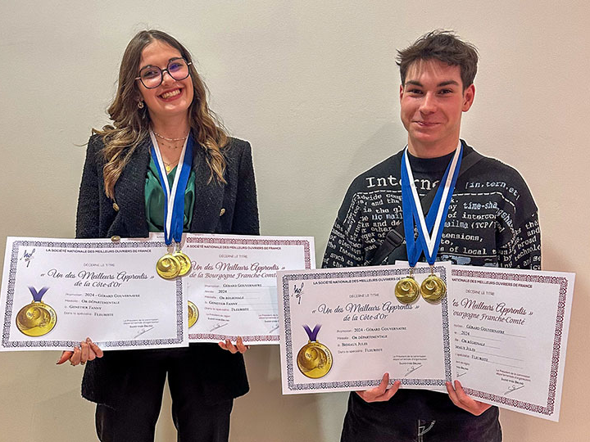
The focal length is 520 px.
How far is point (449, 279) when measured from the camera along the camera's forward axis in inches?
50.2

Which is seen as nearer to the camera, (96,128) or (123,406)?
(123,406)

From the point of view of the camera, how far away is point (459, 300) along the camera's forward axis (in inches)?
50.3

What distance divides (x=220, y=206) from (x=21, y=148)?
937 mm

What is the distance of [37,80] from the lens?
188 cm

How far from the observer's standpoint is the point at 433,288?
4.18ft

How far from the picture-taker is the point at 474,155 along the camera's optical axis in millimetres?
1420

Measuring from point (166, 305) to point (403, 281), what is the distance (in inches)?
24.5

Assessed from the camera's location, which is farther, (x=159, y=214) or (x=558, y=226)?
(x=558, y=226)

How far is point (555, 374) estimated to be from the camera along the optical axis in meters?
1.19

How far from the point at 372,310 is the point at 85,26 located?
4.74 ft

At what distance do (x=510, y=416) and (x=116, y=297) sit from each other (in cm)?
144

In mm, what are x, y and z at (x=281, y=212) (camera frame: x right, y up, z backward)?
(-50, 32, -1914)

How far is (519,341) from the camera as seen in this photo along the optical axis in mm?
1223

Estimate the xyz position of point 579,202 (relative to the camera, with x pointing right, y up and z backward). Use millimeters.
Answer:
(1005, 65, -1834)

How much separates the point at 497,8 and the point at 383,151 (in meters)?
0.63

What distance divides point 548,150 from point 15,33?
77.3 inches

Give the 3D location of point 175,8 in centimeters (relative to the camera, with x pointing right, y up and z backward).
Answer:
(-43, 76, -185)

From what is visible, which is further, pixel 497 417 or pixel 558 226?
pixel 558 226

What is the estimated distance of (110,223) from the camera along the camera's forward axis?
1.47 meters

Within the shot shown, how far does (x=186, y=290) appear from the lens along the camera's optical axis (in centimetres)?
138
